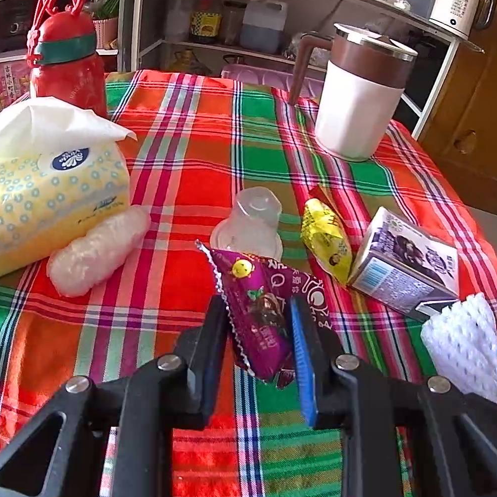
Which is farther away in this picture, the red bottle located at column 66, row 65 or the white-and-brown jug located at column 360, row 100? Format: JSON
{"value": "white-and-brown jug"}
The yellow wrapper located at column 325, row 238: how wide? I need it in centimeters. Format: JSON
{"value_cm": 2.5}
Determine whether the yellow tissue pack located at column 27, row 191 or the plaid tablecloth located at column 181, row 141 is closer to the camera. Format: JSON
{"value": "yellow tissue pack"}
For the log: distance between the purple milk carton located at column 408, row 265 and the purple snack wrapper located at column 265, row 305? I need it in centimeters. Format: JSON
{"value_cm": 10.7}
